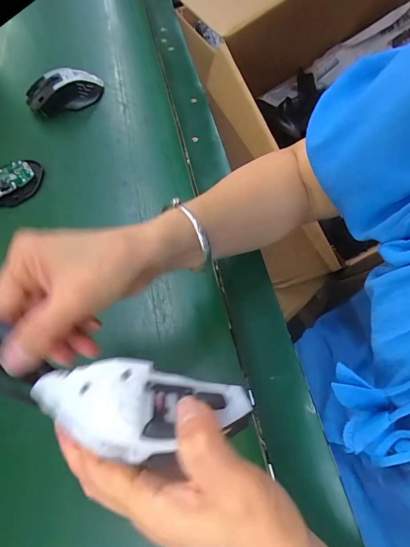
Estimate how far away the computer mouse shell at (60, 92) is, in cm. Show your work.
Opposite edges: (26, 100), (104, 84)
Physical span ≈ 12.3 cm
Apparent span = √((104 − 26)² + (100 − 84)²) = 80 px
Focal length ≈ 350 px
Distance from the camera = focal length × physical span / apparent span = 350 × 12.3 / 80 = 53.8 cm
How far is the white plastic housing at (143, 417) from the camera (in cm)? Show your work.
Opposite edges: (31, 386), (230, 429)
Physical span ≈ 9.9 cm
Apparent span = √((230 − 31)² + (429 − 386)²) = 204 px
Distance from the camera = focal length × physical span / apparent span = 350 × 9.9 / 204 = 17.0 cm
